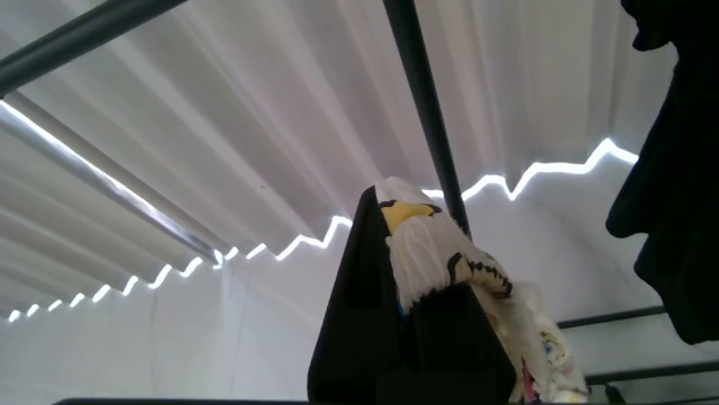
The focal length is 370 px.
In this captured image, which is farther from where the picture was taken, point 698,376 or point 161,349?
point 161,349

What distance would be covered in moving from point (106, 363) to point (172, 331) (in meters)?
0.334

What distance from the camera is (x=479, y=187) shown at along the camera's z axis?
1342 millimetres

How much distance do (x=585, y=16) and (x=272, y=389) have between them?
4.561ft

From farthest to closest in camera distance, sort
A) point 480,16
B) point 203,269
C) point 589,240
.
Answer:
point 203,269
point 589,240
point 480,16

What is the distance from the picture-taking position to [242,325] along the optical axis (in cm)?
136.3

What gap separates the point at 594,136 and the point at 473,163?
0.399 meters

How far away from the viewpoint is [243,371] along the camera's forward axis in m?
1.260

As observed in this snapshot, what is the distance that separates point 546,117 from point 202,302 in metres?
1.451

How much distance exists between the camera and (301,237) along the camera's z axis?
1461 millimetres

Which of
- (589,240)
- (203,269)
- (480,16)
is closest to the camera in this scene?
(480,16)

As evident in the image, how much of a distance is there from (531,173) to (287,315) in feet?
3.347

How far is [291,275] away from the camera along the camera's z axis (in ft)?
4.613

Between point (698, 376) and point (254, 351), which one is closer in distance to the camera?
point (698, 376)

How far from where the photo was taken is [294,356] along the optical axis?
48.44 inches

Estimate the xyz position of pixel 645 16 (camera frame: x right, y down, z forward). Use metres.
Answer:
(0.345, -0.227, 0.434)

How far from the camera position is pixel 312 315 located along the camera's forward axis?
50.79 inches

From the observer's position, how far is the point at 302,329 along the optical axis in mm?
1273

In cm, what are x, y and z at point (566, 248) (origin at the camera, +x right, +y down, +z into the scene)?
(65.0, 13.6, 113.0)

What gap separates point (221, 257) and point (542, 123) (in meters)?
1.330

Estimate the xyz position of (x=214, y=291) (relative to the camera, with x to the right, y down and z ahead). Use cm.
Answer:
(-59.1, 35.9, 148.6)

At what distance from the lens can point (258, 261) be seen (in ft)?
4.880
